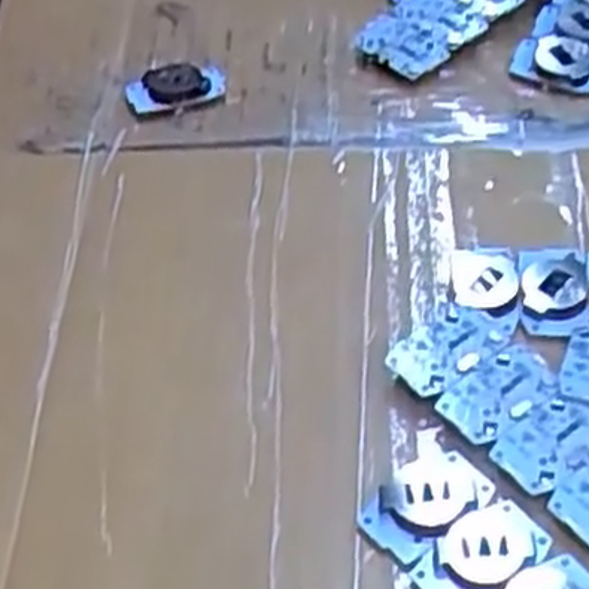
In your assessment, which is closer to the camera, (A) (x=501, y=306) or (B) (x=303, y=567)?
(B) (x=303, y=567)

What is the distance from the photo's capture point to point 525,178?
1.071 feet

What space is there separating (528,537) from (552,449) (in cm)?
2.4

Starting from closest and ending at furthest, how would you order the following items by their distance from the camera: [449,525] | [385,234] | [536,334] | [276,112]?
1. [449,525]
2. [536,334]
3. [385,234]
4. [276,112]

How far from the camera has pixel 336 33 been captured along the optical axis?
38.0cm

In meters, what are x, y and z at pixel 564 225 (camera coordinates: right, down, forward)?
(0.075, -0.019, 0.309)

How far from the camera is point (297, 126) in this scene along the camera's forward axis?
1.141 ft

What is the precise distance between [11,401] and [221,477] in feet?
0.210

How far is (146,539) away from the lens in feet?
0.831

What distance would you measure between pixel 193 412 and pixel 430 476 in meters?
0.062

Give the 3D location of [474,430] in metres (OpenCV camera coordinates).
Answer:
(0.042, 0.032, 0.260)

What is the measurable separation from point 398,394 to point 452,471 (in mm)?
28

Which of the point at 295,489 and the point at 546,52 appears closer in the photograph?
the point at 295,489

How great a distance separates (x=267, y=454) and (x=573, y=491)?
2.83 inches

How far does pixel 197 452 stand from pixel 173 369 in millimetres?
26

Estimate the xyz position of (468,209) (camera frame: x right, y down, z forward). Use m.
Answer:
(0.050, -0.024, 0.319)

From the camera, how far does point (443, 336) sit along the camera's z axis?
0.278 metres

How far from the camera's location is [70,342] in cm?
29.4

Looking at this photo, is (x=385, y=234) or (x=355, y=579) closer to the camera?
(x=355, y=579)

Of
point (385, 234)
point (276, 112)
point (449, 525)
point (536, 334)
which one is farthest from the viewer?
point (276, 112)

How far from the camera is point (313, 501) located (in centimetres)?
25.7

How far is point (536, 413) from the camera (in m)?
0.260

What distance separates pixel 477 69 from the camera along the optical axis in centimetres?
35.8
